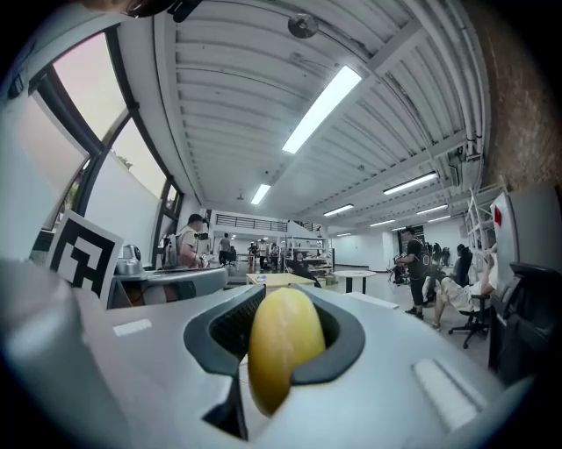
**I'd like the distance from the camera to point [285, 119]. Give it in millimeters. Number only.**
1399

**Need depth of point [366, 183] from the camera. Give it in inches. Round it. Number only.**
101

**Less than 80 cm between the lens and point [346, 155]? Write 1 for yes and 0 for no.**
0

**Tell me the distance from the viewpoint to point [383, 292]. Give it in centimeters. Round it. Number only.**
285

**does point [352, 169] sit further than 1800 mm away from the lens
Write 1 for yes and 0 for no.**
1

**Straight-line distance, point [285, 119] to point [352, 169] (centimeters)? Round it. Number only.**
165

